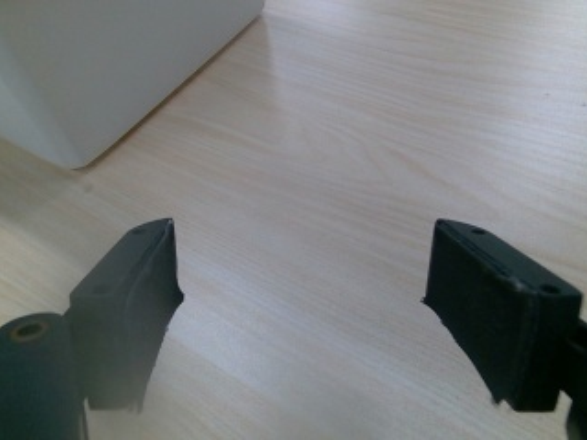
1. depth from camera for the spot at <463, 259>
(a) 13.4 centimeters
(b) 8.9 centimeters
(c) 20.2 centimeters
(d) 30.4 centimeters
(b)
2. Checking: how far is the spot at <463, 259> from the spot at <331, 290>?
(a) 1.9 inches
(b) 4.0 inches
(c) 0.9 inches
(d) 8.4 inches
(b)
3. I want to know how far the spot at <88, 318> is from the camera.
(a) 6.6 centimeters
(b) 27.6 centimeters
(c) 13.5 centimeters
(a)
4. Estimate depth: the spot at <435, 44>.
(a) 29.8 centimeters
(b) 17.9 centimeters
(a)
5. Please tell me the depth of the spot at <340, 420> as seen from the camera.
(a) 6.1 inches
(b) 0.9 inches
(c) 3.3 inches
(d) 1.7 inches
(a)
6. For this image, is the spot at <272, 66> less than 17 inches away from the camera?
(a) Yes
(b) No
(a)
